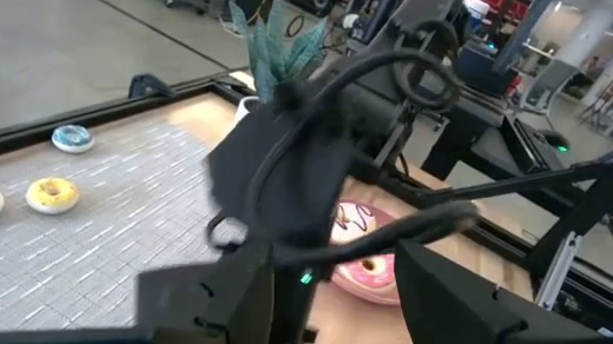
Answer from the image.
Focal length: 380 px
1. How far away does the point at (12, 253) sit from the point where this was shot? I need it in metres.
approximately 0.370 m
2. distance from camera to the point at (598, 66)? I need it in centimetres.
approximately 382.4 cm
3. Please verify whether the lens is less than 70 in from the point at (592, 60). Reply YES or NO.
NO
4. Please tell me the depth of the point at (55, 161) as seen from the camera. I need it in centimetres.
approximately 49.6 cm
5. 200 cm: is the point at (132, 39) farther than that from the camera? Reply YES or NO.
YES
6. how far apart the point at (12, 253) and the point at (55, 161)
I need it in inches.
approximately 6.4 in
